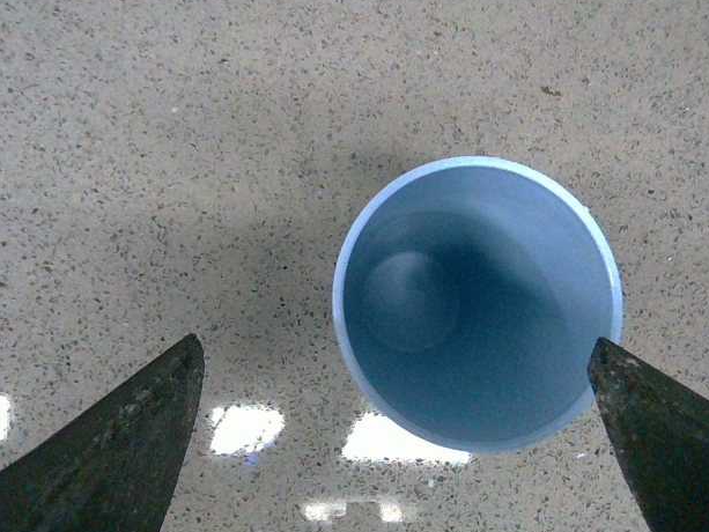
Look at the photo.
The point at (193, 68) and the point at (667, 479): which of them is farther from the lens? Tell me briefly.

The point at (193, 68).

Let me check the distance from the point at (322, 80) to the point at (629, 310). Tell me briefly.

Best guess: 19.2 cm.

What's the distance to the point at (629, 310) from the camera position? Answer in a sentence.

I'd estimate 22.9 cm.

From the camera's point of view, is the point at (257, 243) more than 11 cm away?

Yep

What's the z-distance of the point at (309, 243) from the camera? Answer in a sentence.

Its depth is about 22.2 cm.

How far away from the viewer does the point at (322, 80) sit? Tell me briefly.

Estimated at 23.2 cm.

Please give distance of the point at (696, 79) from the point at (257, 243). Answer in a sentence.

I'd say 24.7 cm.

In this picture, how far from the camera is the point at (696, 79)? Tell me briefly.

24.7 cm, roughly.

